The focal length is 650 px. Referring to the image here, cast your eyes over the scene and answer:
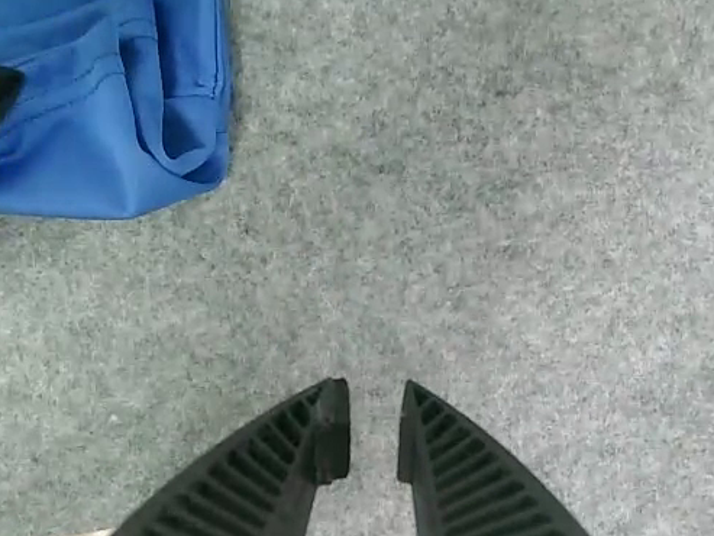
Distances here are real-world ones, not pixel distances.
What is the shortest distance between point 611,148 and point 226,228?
157 millimetres

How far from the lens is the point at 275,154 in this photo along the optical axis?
0.822ft

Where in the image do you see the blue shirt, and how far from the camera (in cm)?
(61, 76), 22.1 cm

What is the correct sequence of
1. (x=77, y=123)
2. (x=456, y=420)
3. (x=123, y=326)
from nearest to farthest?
(x=456, y=420) < (x=77, y=123) < (x=123, y=326)

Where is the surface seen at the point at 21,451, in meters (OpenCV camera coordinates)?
(-0.127, 0.069, 0.253)

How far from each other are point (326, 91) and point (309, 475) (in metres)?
0.17

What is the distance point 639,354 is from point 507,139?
4.27 inches

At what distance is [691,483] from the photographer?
283mm

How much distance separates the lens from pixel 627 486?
0.920 ft

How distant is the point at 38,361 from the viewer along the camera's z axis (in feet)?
0.82

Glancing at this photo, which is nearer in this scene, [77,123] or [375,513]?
[77,123]

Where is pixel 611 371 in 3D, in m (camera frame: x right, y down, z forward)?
(0.109, 0.044, 0.274)

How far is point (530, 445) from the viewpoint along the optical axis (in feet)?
0.90

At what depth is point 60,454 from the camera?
0.833 ft

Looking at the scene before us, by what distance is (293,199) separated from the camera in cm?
25.3

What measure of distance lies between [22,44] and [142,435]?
145 mm

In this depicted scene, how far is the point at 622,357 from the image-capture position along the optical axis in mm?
274

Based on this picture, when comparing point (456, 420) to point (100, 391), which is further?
point (100, 391)
